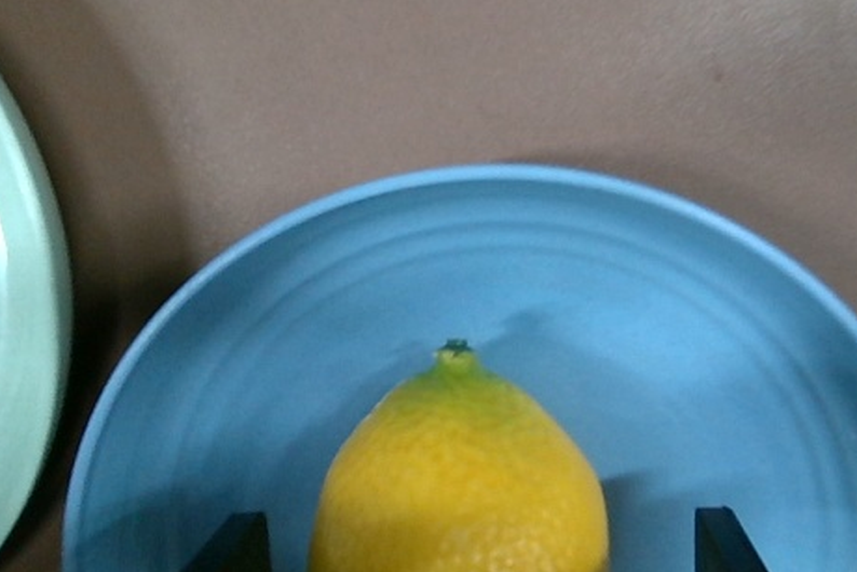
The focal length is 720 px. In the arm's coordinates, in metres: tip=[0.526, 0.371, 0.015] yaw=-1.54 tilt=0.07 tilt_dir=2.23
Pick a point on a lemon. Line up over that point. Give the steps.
Lemon: at (459, 543)
Spot straight below the gripper: (484, 518)
Gap right in the image: about 0.002 m
Gap up in the image: about 0.019 m (measured in the arm's xy plane; from this camera angle, the point appears below the landing spot)
Image right, in the arm's axes = (cos(yaw), sin(yaw)) = (cos(-1.54), sin(-1.54)) = (0.031, -1.000)
Image up, in the arm's axes = (-sin(yaw), cos(yaw)) = (1.000, 0.031)
Move = gap right * image right + gap up * image up = 0.002 * (0.031, -1.000) + 0.019 * (1.000, 0.031) = (0.019, -0.001) m
New position = tip + move = (0.526, 0.371) + (0.019, -0.001) = (0.545, 0.370) m
Distance to move = sqrt(0.019^2 + (-0.001)^2) = 0.019 m
Lined up to begin with (within 0.02 m)? 0.019 < 0.02, so yes
